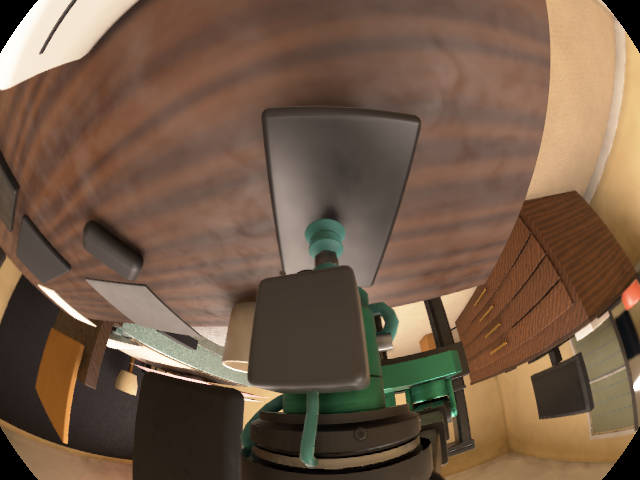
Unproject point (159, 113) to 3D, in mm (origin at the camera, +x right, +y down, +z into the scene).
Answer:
(-116, -92, 114)

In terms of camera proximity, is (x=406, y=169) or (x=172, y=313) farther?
(x=172, y=313)

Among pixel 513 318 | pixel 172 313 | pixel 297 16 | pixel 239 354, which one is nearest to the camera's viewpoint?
pixel 297 16

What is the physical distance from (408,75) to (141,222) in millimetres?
275

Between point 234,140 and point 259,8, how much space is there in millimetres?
93

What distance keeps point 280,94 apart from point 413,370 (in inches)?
32.69

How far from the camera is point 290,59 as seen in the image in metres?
0.101

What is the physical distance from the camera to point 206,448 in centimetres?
38.7

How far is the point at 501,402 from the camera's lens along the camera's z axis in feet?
7.710

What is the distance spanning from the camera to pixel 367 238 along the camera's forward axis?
140mm

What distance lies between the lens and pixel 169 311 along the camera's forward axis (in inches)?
13.26

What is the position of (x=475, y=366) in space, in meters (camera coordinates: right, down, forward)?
(1.779, 1.447, 1.829)

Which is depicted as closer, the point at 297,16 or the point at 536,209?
the point at 297,16

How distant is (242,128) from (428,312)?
1240 mm

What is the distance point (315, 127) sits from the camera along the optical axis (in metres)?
0.089

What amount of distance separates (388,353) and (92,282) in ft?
13.055

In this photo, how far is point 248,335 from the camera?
260 millimetres

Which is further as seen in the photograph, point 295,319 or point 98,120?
point 98,120

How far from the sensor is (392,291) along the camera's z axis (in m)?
0.290

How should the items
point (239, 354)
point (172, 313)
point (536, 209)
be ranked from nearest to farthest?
1. point (239, 354)
2. point (172, 313)
3. point (536, 209)

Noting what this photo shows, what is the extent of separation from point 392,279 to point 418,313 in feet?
7.460

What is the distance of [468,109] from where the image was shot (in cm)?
11.8

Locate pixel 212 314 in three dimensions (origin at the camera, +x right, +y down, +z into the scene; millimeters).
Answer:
(-186, 129, 341)
